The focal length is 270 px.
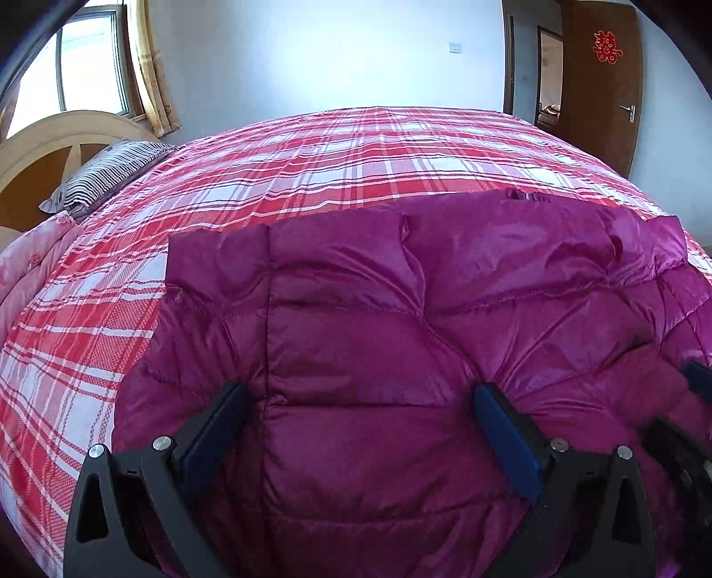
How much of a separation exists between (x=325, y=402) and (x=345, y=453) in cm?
2.0

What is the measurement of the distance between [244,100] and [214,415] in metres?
2.23

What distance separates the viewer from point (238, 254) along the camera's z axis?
10.5 centimetres

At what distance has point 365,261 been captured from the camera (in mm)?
102

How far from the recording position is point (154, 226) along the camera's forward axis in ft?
0.94

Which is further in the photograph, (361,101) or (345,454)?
(361,101)

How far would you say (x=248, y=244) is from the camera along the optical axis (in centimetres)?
10.5

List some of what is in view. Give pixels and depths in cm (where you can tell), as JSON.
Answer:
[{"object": "bed", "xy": [311, 169], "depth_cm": 34.6}, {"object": "striped pillow", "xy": [106, 174]}]

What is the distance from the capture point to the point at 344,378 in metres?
0.09

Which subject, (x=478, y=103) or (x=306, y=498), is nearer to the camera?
(x=306, y=498)

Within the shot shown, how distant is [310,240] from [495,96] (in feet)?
7.80

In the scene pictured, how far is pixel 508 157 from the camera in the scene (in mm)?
353

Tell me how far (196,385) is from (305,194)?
0.25 m

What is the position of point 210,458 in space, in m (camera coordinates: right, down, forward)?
(-0.045, 0.046, 0.065)

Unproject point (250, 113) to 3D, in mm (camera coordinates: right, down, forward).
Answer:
(-802, -1437, 1551)

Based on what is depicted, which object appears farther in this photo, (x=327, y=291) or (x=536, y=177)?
(x=536, y=177)

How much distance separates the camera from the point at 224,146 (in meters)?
0.62

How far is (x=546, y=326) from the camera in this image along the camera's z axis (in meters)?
0.09
